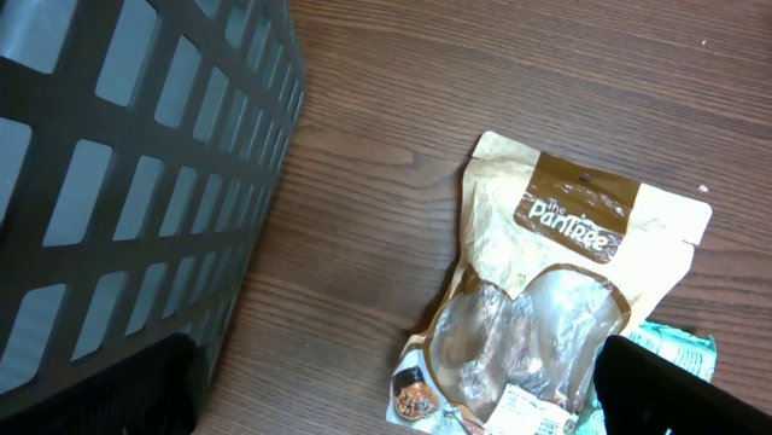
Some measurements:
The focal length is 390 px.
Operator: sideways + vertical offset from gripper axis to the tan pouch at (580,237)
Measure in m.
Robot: right 0.135m, down 0.059m
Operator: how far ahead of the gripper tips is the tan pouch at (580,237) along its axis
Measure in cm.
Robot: 17.1cm
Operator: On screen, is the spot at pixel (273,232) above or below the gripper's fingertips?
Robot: above
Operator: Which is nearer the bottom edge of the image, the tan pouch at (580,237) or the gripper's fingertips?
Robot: the gripper's fingertips
